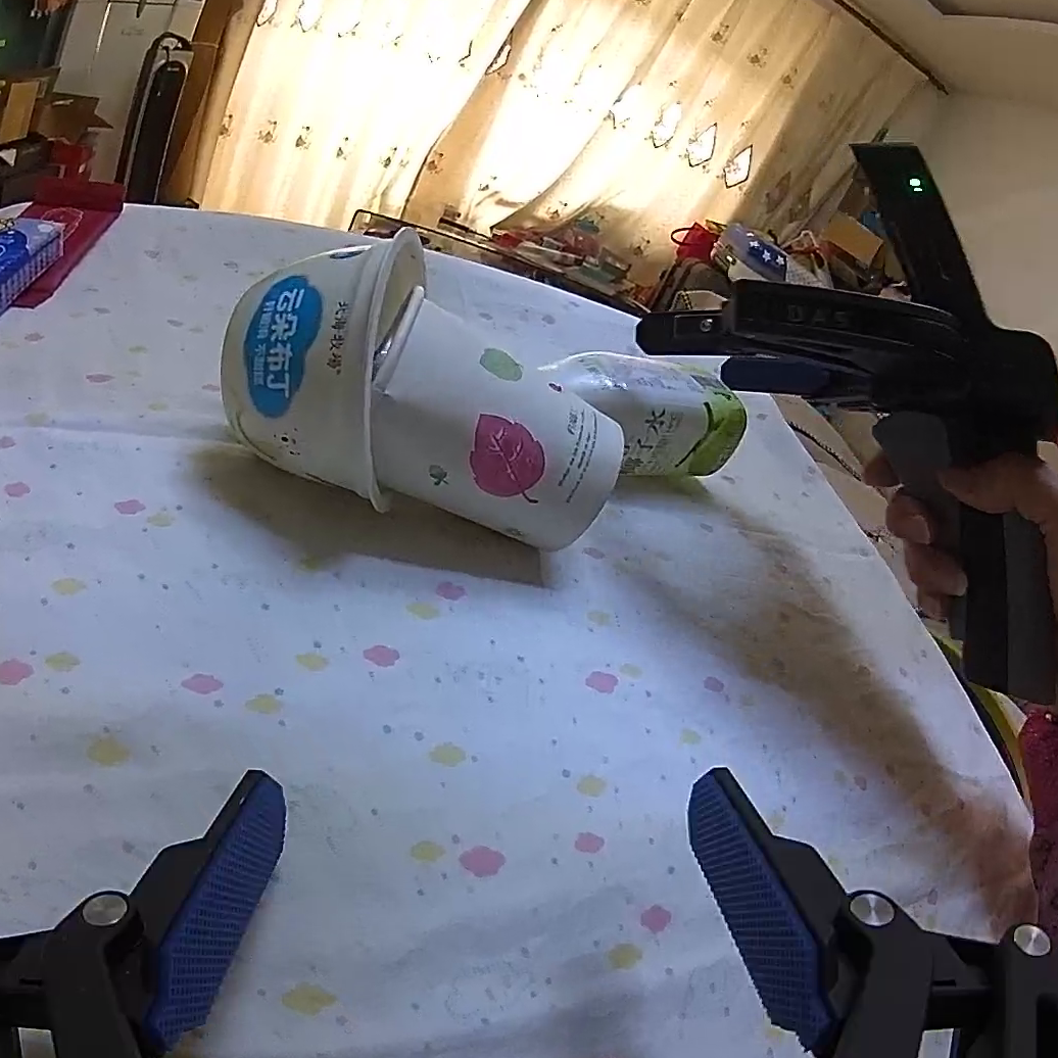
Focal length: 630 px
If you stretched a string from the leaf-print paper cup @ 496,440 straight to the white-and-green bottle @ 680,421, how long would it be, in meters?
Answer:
about 0.146 m
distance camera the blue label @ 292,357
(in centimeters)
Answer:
about 16.0 cm
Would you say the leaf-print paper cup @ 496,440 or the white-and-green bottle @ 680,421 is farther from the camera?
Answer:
the white-and-green bottle
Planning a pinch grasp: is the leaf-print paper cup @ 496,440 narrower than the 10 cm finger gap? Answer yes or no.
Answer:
yes
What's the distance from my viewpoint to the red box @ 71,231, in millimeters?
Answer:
about 258 mm
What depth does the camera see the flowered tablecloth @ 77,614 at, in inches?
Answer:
about 5.5 in
